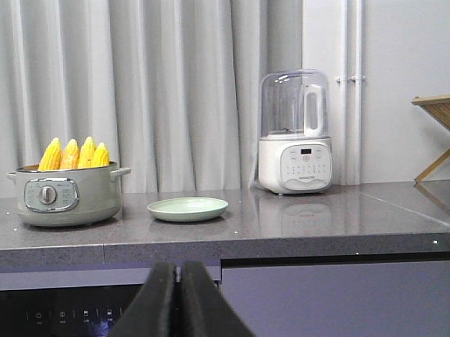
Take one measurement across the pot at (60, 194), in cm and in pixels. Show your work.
Real size ≈ 23.2 cm
Opposite edges: (17, 197), (121, 192)
Apparent size = sqrt((121 - 17)^2 + (197 - 192)^2) = 104 px
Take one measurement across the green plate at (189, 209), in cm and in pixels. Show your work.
Real size ≈ 19.1 cm
Opposite edges: (148, 209), (225, 209)
Apparent size = 225 - 148 = 77 px
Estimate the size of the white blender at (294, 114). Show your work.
Real size ≈ 35.4 cm
Opposite edges: (294, 71), (294, 193)
Apparent size = 193 - 71 = 122 px
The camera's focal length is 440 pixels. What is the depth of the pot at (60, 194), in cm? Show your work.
Distance = focal length * real size / apparent size = 440 * 23.2 / 104 = 98.2 cm
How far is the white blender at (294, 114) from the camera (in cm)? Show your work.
Distance = focal length * real size / apparent size = 440 * 35.4 / 122 = 127.7 cm
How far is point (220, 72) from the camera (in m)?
1.412
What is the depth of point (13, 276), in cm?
86.3
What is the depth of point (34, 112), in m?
1.429
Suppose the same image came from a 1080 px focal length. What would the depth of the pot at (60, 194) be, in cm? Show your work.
Distance = focal length * real size / apparent size = 1080 * 23.2 / 104 = 240.9 cm
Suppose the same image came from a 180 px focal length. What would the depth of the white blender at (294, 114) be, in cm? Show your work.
Distance = focal length * real size / apparent size = 180 * 35.4 / 122 = 52.2 cm
